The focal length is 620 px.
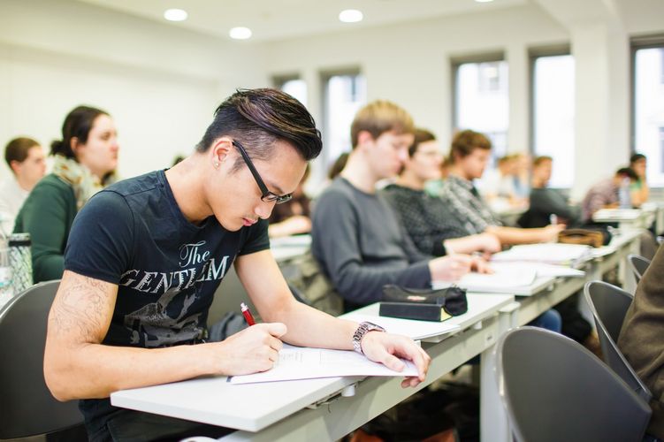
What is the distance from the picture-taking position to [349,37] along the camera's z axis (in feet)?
30.0

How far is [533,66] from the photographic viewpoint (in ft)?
26.9

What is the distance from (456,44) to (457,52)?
106mm

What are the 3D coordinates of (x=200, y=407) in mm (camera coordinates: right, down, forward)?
(-207, 293, 980)

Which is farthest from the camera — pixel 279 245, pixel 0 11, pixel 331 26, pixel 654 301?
pixel 331 26

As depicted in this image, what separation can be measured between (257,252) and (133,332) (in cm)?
36

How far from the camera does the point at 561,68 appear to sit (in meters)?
8.12

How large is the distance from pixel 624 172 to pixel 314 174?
4.78 m

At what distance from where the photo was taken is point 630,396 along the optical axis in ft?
3.98

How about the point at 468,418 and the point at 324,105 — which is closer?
the point at 468,418

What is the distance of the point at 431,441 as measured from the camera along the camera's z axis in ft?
6.07

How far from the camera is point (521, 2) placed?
779 cm

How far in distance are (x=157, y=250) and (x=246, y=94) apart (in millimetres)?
371

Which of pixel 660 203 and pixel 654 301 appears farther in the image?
pixel 660 203

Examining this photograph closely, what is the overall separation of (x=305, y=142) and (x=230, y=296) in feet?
2.41

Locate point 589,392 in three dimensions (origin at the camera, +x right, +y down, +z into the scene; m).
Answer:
(0.50, 0.33, 1.21)

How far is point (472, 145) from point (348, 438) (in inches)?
75.9

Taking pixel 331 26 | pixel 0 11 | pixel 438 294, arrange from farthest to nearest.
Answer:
1. pixel 331 26
2. pixel 0 11
3. pixel 438 294

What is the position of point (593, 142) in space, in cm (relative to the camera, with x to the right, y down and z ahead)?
(297, -89, 706)

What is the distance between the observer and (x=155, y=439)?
112 cm

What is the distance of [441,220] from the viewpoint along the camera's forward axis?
3.14 meters

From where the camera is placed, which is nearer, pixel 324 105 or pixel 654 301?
pixel 654 301

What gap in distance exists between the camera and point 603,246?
118 inches
